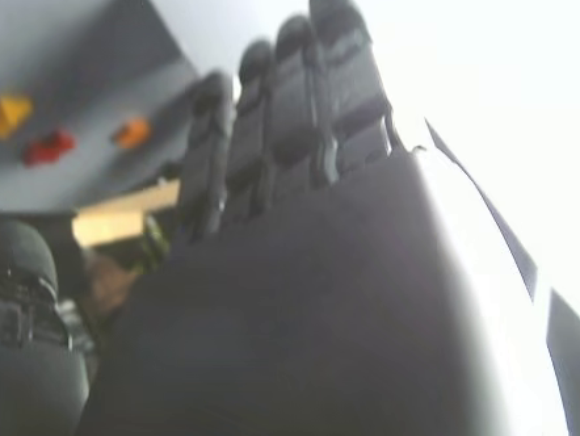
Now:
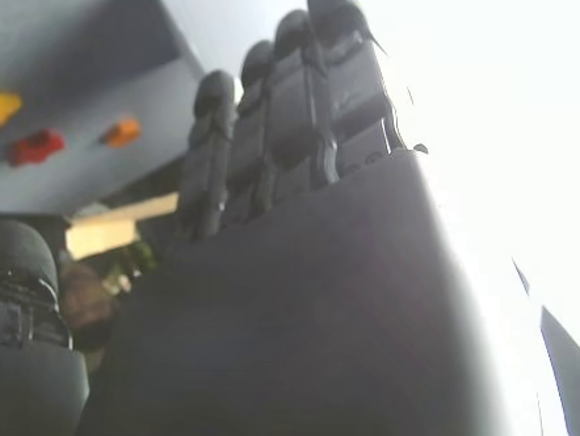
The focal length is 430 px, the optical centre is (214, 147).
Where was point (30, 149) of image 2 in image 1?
[43, 149]
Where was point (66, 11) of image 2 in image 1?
[66, 21]
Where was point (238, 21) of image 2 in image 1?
[224, 25]
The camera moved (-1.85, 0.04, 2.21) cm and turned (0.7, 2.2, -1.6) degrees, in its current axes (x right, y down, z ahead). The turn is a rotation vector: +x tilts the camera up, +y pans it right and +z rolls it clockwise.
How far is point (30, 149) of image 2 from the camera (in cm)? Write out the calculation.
Match in image 1: (43, 149)
Lens distortion: small
With the camera's turn undone = (43, 149) rotated by (-0.7, -2.2, 1.6) degrees = (23, 149)
Disparity in x = 23 - 30 = -7 px, too small to triangulate
Depth by eye: about 47.5 cm
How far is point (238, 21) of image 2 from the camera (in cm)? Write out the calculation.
Match in image 1: (224, 25)
Lens distortion: small
With the camera's turn undone = (224, 25) rotated by (-0.7, -2.2, 1.6) degrees = (211, 31)
Disparity in x = 211 - 238 = -27 px
Pixels from centre = 211 - 214 = -3 px
Depth = (focal length * move right - pixels from centre * move ahead) / disparity = (430 * (-1.85) - (-3) * 2.21) / (-27) = (-795.5 - (-6.63)) / (-27) = -788.87 / (-27) = 29.2 cm
